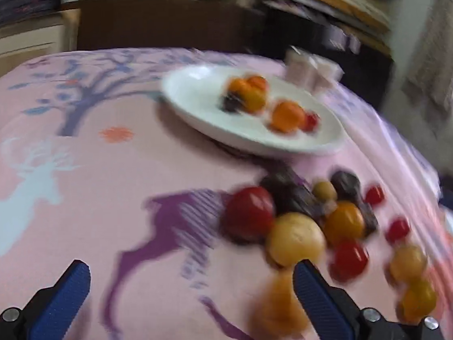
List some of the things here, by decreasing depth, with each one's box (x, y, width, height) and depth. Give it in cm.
- orange fruit: [245, 75, 24, 17], 33.9 cm
- white plate: [161, 65, 185, 93], 33.7 cm
- orange fruit: [240, 85, 27, 29], 31.0 cm
- dark purple fruit: [222, 92, 21, 21], 30.5 cm
- small red fruit: [300, 111, 20, 22], 30.0 cm
- orange fruit: [271, 100, 33, 33], 27.6 cm
- small red fruit: [364, 185, 22, 23], 22.1 cm
- yellow round fruit: [312, 180, 25, 22], 20.7 cm
- small red fruit: [385, 216, 26, 29], 18.8 cm
- yellow round fruit: [323, 201, 42, 45], 17.1 cm
- small red fruit: [221, 186, 54, 56], 16.3 cm
- yellow round fruit: [266, 212, 60, 55], 15.5 cm
- small red fruit: [334, 240, 35, 43], 15.4 cm
- yellow round fruit: [258, 268, 52, 70], 12.0 cm

